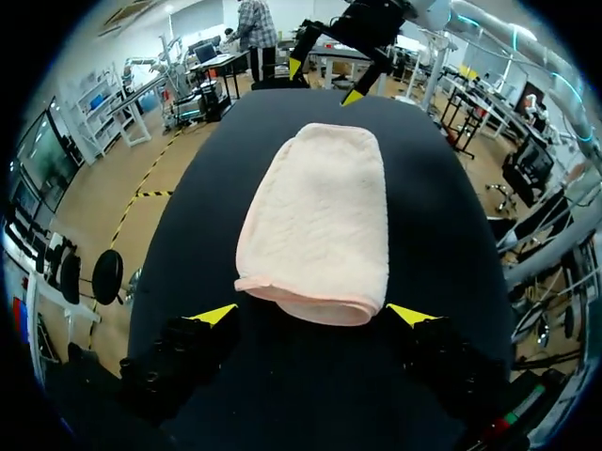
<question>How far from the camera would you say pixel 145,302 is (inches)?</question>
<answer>The camera is 8.6 inches from pixel 145,302.</answer>
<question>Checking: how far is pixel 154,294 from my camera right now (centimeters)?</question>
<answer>I'd say 22.8 centimeters.</answer>
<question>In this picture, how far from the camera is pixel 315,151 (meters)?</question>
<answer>Roughly 0.369 meters from the viewpoint.</answer>
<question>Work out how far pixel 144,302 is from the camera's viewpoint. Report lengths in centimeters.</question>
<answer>It's about 21.9 centimeters away.</answer>
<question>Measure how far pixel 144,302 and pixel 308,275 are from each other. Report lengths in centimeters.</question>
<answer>Estimated: 26.5 centimeters.</answer>
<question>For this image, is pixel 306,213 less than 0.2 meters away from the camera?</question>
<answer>Nope</answer>
